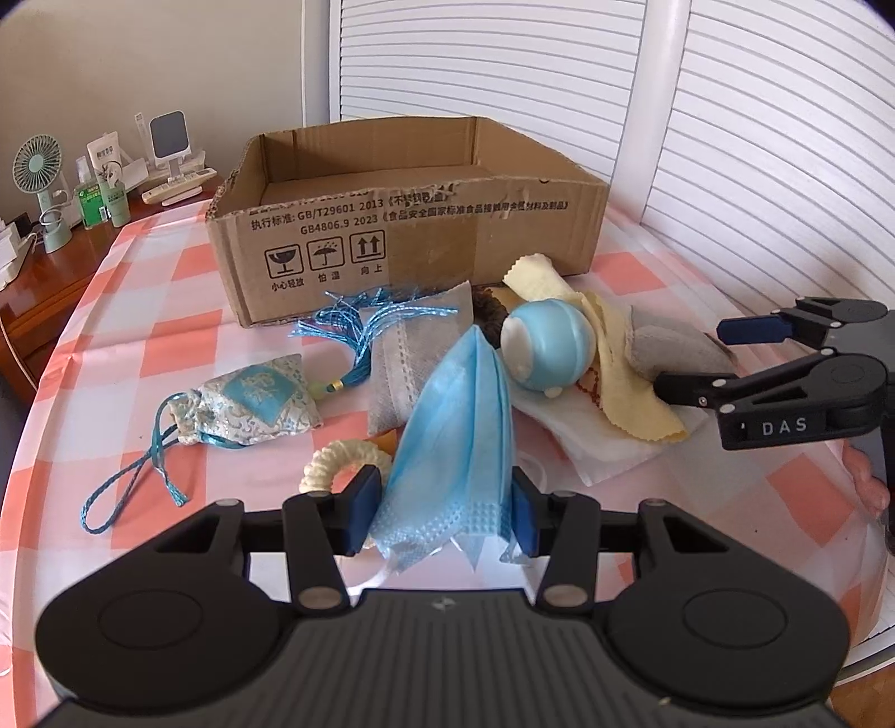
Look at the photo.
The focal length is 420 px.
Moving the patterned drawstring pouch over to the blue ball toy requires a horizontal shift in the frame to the right.
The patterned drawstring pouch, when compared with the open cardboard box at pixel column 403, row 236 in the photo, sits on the left.
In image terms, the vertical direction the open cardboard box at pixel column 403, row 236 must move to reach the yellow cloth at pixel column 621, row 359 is down.
